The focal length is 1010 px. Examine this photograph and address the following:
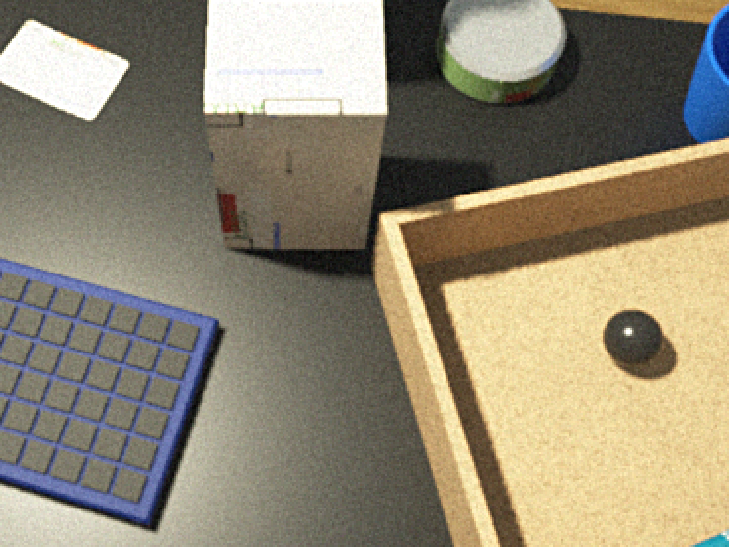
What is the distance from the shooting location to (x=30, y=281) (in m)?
0.621

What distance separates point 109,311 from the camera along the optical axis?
0.616 m

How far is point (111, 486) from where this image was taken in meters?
0.576

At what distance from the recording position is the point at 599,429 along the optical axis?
2.041ft

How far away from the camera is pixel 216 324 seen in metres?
0.620

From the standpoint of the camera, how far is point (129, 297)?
2.040 ft
